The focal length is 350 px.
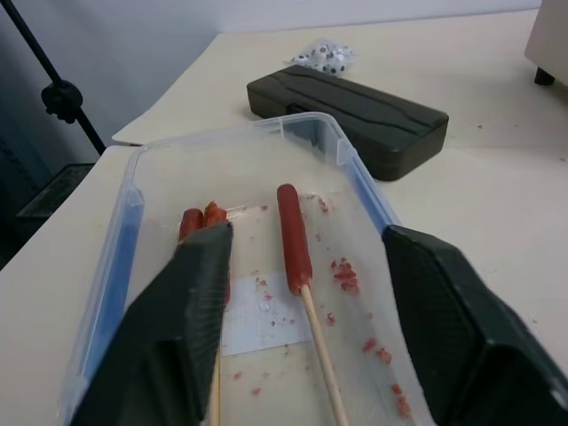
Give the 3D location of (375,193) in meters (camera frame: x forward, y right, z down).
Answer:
(0.188, 0.052, -0.012)

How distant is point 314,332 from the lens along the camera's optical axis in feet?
0.599

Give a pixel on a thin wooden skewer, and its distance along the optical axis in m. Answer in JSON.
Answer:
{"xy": [321, 358], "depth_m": 0.173}

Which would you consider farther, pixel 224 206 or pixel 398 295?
pixel 224 206

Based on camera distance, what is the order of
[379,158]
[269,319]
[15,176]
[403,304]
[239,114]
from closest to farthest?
[403,304], [269,319], [379,158], [239,114], [15,176]

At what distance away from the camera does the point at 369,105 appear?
0.319 m

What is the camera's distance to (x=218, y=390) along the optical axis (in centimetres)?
17.3

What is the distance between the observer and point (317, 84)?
0.375 m

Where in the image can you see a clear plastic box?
(240,136)

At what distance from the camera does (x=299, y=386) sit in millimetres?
171

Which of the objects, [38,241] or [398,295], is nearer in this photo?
[398,295]

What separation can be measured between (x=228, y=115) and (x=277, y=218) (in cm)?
20.9

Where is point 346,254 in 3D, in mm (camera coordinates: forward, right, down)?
(224, 43, 25)

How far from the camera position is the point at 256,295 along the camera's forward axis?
8.37 inches

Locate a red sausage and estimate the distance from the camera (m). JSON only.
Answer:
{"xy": [291, 227], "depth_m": 0.229}

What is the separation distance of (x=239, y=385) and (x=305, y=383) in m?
0.034

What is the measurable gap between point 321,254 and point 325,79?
0.233 metres

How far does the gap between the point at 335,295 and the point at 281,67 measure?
1.338 ft

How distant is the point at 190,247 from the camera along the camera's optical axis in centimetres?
7.9

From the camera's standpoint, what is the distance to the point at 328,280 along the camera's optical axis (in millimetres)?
211
